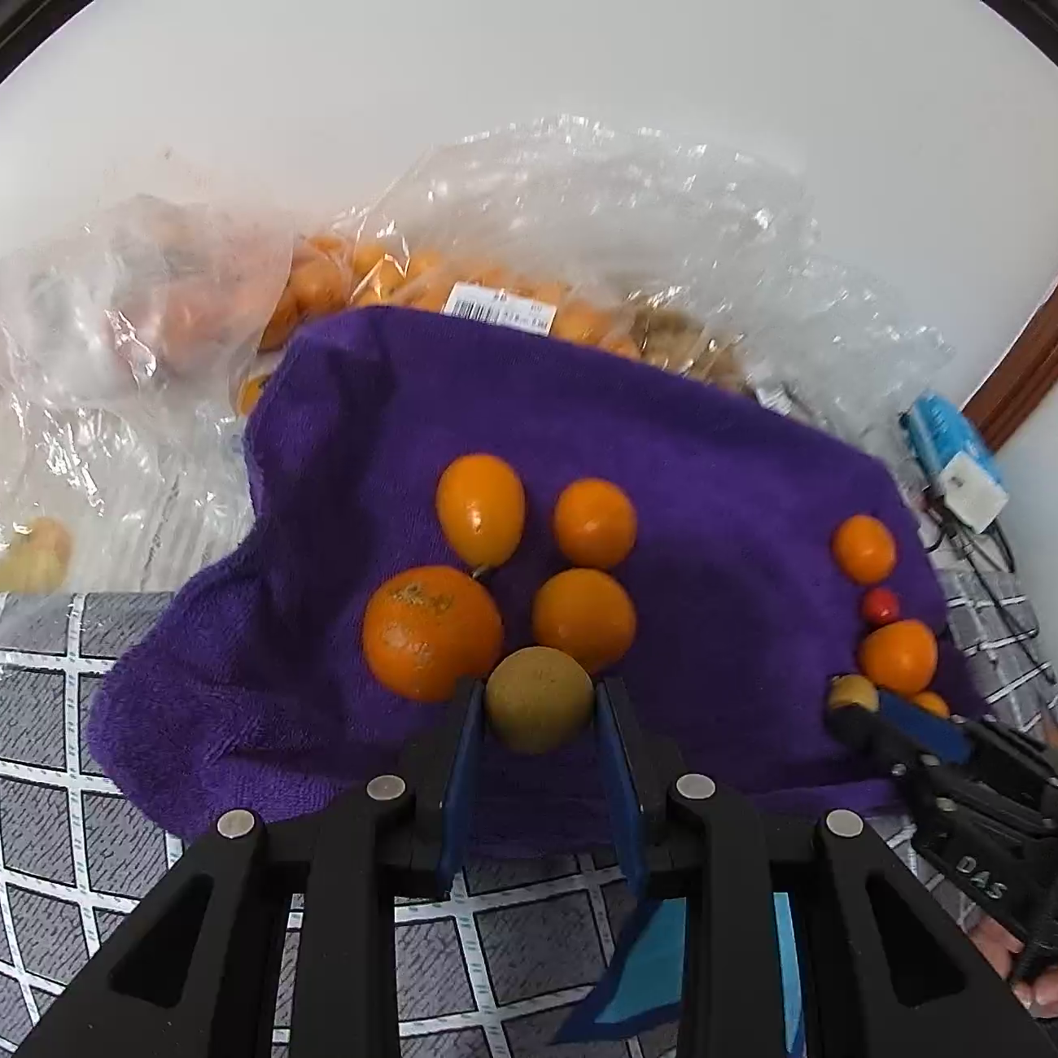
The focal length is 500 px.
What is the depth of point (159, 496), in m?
0.154
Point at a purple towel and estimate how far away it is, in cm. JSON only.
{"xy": [250, 699], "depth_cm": 10.4}
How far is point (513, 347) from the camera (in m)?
0.218
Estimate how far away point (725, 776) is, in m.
0.163
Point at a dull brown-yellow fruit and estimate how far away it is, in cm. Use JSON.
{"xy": [539, 699], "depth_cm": 10.8}
